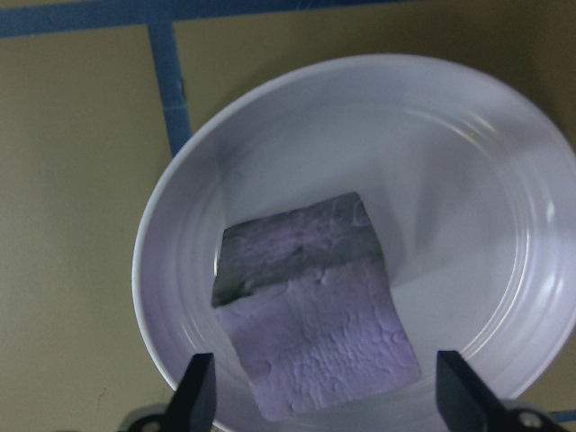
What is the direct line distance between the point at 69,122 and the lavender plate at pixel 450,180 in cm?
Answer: approx. 16.5 cm
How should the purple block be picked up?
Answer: Grip it gently by two opposite sides and lift it straight up.
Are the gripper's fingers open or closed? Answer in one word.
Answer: Open
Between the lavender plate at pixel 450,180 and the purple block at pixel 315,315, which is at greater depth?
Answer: the lavender plate
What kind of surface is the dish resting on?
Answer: It is resting on a flat tan surface marked with strips of blue tape.
